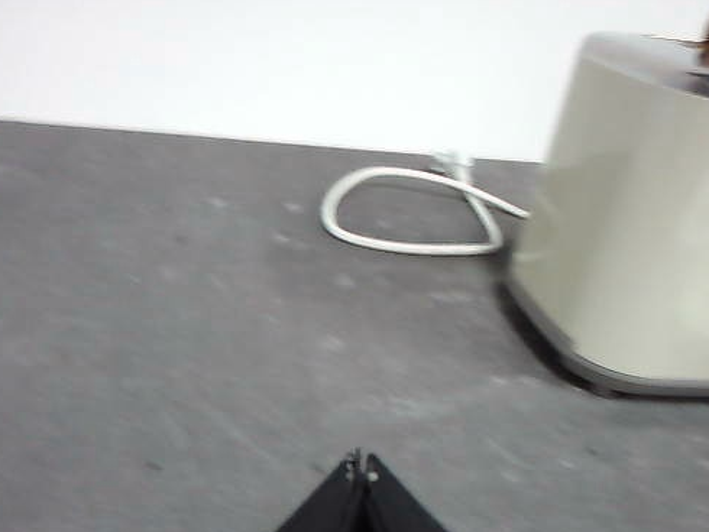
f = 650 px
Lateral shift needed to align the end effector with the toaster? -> About 15.3 cm right, I think.
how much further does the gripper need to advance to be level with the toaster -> About 21.4 cm.
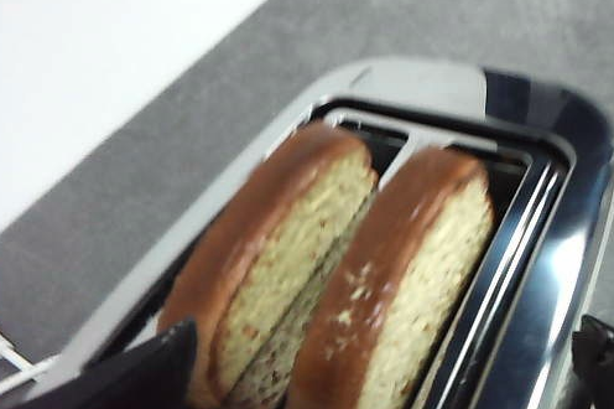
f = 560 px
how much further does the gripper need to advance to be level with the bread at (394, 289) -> About 1.2 cm.
